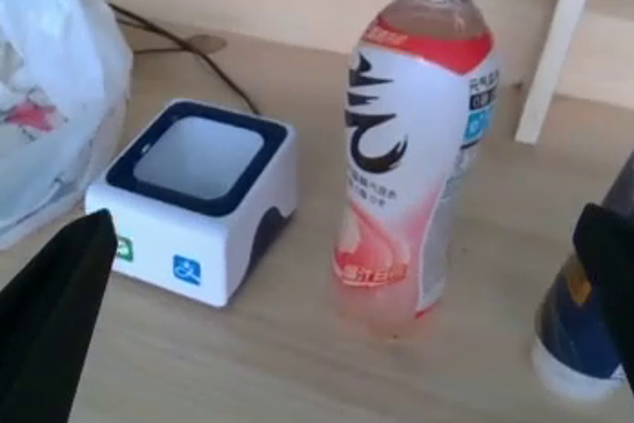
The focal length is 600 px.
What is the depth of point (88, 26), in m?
0.488
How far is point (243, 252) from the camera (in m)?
0.356
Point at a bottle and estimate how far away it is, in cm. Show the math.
Position in the image: (423, 70)
Opposite edges: (347, 120), (483, 136)
Apparent span = sqrt((483 - 347)^2 + (136 - 120)^2) = 137 px
Actual span ≈ 5.9 cm
Distance from the camera = focal length * actual span / apparent span = 600 * 5.9 / 137 = 25.8 cm
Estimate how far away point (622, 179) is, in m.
0.282
